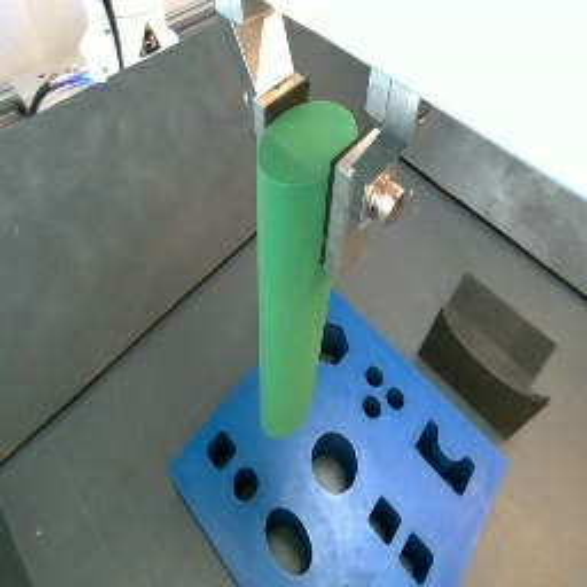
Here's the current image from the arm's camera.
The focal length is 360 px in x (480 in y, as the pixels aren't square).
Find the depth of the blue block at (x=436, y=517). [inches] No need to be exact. around 12 inches
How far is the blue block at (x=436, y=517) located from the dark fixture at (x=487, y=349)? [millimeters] around 208 millimeters
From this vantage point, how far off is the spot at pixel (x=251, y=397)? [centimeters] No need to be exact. around 36 centimeters
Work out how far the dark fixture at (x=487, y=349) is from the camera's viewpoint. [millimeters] around 454 millimeters
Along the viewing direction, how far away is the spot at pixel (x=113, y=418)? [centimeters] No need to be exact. around 39 centimeters
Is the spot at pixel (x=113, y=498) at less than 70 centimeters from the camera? yes
